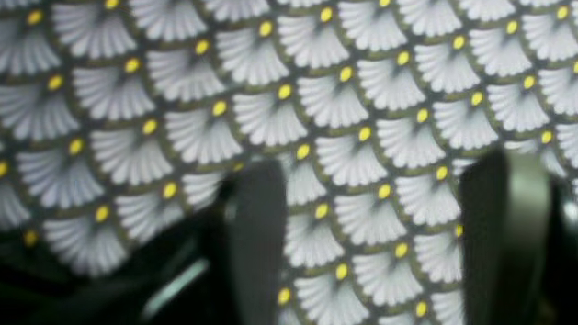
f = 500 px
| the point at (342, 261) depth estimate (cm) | 21.3 |
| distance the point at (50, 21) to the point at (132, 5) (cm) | 3.2 |
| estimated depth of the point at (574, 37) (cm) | 23.4 |
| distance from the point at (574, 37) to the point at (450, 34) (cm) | 6.5 |
